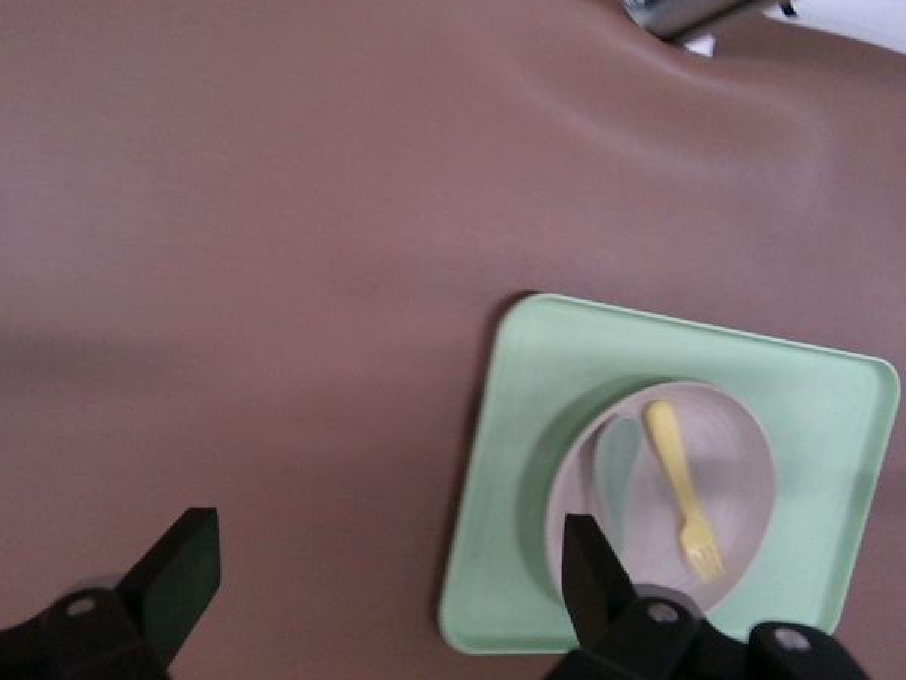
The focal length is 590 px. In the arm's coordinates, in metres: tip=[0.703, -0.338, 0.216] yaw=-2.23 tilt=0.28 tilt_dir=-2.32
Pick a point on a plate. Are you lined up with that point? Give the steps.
Plate: pixel (727, 445)
Spot straight below the gripper: (318, 387)
Offset right in the picture ≈ 0.308 m
Offset up in the picture ≈ -0.069 m
Picture right, in the arm's axes = (cos(yaw), sin(yaw)) = (cos(-2.23), sin(-2.23)) = (-0.612, -0.790)
Picture up, in the arm's axes = (-sin(yaw), cos(yaw)) = (0.790, -0.612)
Move = offset right × picture right + offset up × picture up = 0.308 × (-0.612, -0.790) + (-0.069) × (0.790, -0.612) = (-0.243, -0.201) m
Goal = tip + move = (0.703, -0.338) + (-0.243, -0.201) = (0.460, -0.539) m
Distance to move = √((-0.243)² + (-0.201)²) = 0.315 m
Lined up (within 0.02 m)? 0.315 ≥ 0.02, so no
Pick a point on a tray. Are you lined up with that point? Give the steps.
Tray: pixel (569, 355)
Spot straight below the gripper: (318, 387)
Offset right in the picture ≈ 0.176 m
Offset up in the picture ≈ 0.010 m
Picture right, in the arm's axes = (cos(yaw), sin(yaw)) = (cos(-2.23), sin(-2.23)) = (-0.612, -0.790)
Picture up, in the arm's axes = (-sin(yaw), cos(yaw)) = (0.790, -0.612)
Move = offset right × picture right + offset up × picture up = 0.176 × (-0.612, -0.790) + 0.010 × (0.790, -0.612) = (-0.100, -0.145) m
Goal = tip + move = (0.703, -0.338) + (-0.100, -0.145) = (0.603, -0.483) m
Distance to move = √((-0.100)² + (-0.145)²) = 0.176 m
Lined up (within 0.02 m)? 0.176 ≥ 0.02, so no
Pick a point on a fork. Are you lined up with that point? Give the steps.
Fork: pixel (697, 537)
Spot straight below the gripper: (318, 387)
Offset right in the picture ≈ 0.278 m
Offset up in the picture ≈ -0.137 m
Picture right, in the arm's axes = (cos(yaw), sin(yaw)) = (cos(-2.23), sin(-2.23)) = (-0.612, -0.790)
Picture up, in the arm's axes = (-sin(yaw), cos(yaw)) = (0.790, -0.612)
Move = offset right × picture right + offset up × picture up = 0.278 × (-0.612, -0.790) + (-0.137) × (0.790, -0.612) = (-0.278, -0.136) m
Goal = tip + move = (0.703, -0.338) + (-0.278, -0.136) = (0.425, -0.474) m
Distance to move = √((-0.278)² + (-0.136)²) = 0.309 m
Lined up (within 0.02 m)? 0.309 ≥ 0.02, so no
